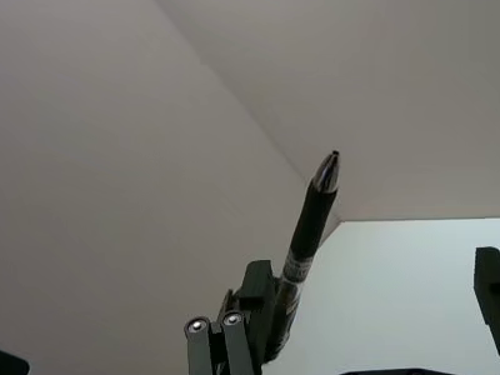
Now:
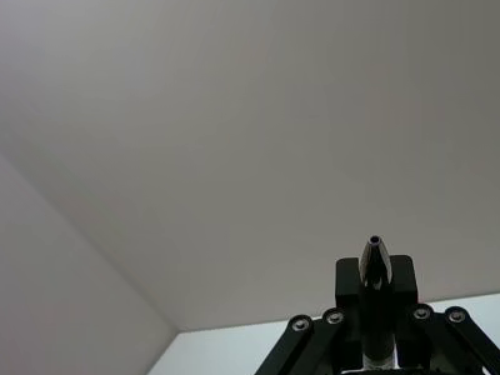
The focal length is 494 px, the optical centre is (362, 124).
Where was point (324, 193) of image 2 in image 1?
[458, 106]
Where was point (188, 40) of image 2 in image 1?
out of view
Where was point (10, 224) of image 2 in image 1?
[204, 112]
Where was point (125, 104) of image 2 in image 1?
[290, 14]
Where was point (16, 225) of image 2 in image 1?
[208, 113]
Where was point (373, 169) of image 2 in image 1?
out of view
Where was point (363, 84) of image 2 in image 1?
out of view
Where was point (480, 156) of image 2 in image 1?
out of view
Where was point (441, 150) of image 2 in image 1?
out of view
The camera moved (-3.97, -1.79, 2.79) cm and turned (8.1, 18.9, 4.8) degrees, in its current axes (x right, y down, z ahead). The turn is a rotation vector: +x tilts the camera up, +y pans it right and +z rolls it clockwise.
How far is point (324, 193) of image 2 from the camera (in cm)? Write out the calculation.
In image 1: (458, 106)
Lens distortion: small
With the camera's turn undone = (458, 106) rotated by (-8.1, -18.9, -4.8) degrees = (295, 175)
Parallax in x = 295 - 324 = -29 px
Pixels from centre = 295 - 362 = -67 px
Depth = (focal length * move right - pixels from centre * move ahead) / parallax = (494 * (-3.97) - (-67) * 2.79) / (-29) = (-1961.18 - (-186.93)) / (-29) = -1774.25 / (-29) = 61.2 cm
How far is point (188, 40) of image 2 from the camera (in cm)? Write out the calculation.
In image 1: out of view, so can't triangulate
Depth by eye: about 53.5 cm
